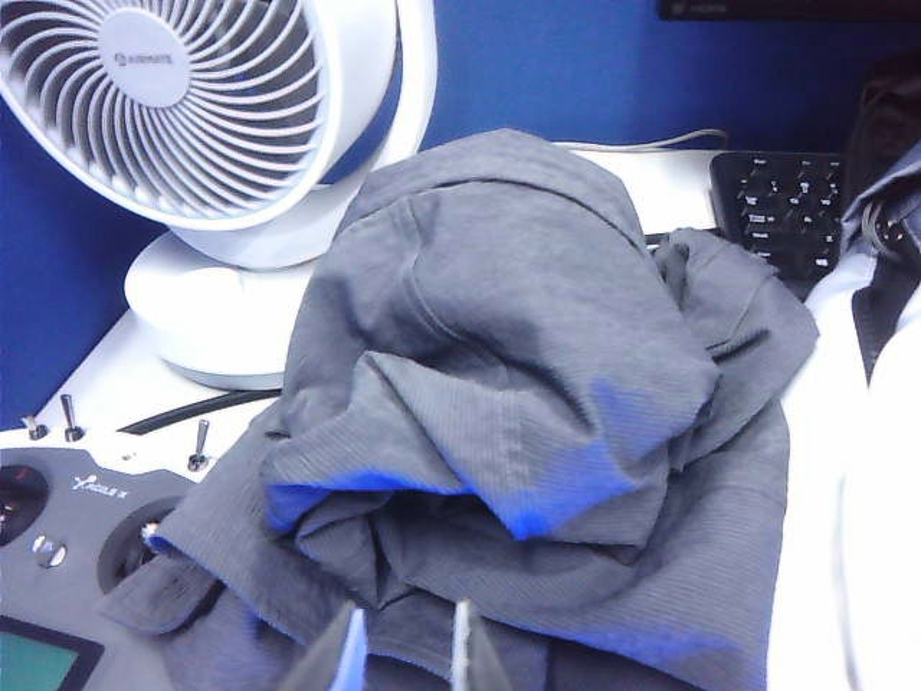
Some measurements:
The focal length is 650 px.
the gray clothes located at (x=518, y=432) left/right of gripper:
right
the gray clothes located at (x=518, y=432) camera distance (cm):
19
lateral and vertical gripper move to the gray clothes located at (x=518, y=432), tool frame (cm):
2 to the right, 4 down
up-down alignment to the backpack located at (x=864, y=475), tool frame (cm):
6 down
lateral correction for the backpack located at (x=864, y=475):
right
